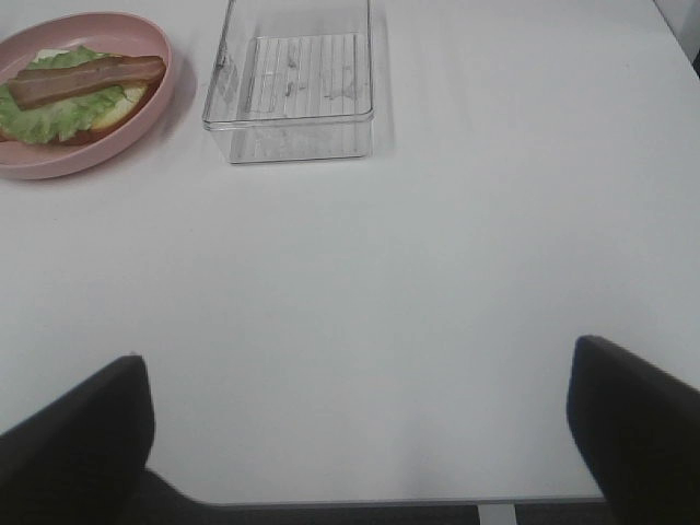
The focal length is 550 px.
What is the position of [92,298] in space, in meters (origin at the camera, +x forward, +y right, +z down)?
(0.388, -0.181, 0.039)

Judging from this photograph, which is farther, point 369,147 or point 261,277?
point 369,147

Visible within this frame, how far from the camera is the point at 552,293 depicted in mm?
361

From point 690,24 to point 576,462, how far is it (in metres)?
0.410

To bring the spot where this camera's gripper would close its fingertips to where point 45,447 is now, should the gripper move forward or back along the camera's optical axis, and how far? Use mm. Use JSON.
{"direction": "back", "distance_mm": 38}

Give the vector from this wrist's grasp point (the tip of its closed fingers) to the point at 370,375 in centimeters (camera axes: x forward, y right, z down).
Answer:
(21.8, 1.2, 5.1)

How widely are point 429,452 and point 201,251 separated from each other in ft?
0.697

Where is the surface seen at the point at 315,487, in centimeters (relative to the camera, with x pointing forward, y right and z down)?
(30.5, -1.9, 13.6)

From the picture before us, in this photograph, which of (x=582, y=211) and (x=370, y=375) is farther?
(x=582, y=211)

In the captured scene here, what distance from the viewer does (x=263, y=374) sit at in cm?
34.5

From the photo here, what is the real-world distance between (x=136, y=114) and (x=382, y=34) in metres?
0.244

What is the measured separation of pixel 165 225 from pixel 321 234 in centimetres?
12.1

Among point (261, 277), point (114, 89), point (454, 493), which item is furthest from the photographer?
point (114, 89)

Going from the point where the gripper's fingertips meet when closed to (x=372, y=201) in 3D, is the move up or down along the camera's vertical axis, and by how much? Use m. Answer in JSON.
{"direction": "up", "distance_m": 0.062}

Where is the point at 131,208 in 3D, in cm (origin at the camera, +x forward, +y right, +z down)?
(43.4, -17.3, -2.7)

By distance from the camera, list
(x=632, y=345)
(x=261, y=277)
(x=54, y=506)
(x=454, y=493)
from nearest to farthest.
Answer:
(x=54, y=506) < (x=454, y=493) < (x=632, y=345) < (x=261, y=277)

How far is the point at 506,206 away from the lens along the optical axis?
40.5cm

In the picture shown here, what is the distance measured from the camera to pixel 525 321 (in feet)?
1.154

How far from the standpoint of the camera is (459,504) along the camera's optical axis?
295 mm

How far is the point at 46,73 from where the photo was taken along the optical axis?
49.3 cm

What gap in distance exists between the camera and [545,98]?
468 millimetres

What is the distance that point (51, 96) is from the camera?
476mm

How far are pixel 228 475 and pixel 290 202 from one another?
199mm

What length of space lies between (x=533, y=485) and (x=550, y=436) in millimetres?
29

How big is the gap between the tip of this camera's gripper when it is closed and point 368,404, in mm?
219

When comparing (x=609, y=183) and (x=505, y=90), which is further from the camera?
(x=505, y=90)

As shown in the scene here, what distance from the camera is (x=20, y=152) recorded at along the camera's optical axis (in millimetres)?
471
